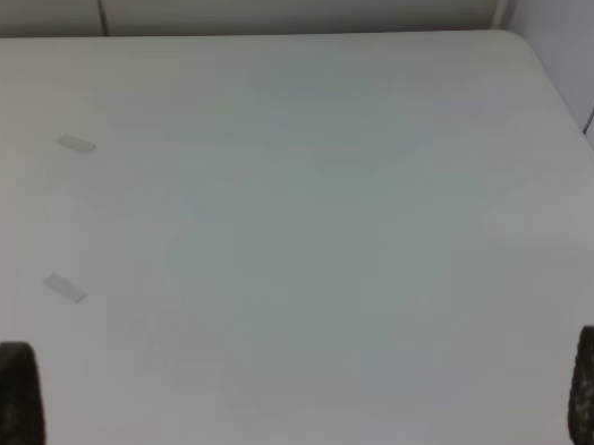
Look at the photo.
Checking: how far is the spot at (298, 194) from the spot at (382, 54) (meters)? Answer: Around 0.210 meters, point to point.
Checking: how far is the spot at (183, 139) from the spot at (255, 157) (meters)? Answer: Around 0.062 meters, point to point.
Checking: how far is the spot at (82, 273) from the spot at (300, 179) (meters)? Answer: Around 0.179 meters, point to point.
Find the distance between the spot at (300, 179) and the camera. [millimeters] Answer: Roughly 540 millimeters from the viewpoint.
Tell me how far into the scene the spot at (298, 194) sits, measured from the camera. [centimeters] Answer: The spot at (298, 194) sits about 52.9 centimeters away.
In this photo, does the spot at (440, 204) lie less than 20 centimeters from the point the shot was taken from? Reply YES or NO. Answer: NO
